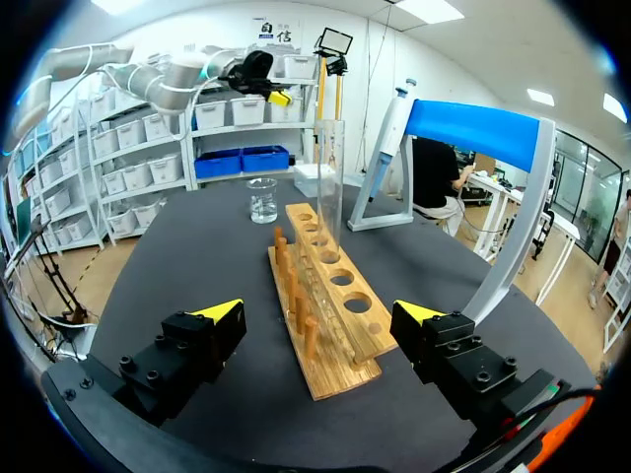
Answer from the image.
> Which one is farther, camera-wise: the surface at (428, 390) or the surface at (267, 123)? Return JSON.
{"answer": "surface at (267, 123)"}
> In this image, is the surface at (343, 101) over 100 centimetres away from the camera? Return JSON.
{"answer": true}
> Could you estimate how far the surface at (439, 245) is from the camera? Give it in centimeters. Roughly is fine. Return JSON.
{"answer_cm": 37}
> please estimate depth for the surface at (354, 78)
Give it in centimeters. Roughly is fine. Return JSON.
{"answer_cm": 203}
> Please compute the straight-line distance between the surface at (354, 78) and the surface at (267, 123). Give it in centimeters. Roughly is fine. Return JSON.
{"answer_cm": 137}
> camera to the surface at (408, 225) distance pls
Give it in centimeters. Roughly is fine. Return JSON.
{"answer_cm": 45}
